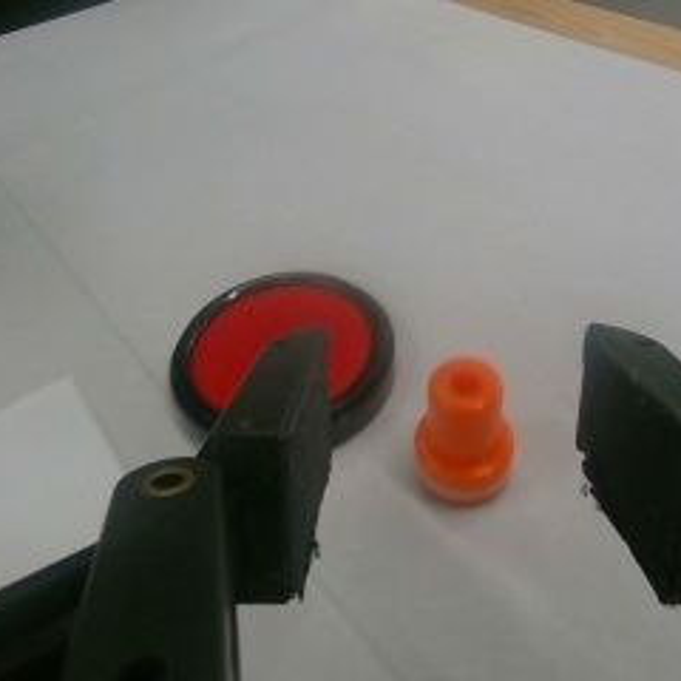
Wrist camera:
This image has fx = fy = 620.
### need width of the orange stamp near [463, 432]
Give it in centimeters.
2.5

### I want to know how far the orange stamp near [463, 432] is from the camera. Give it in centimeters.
14.7

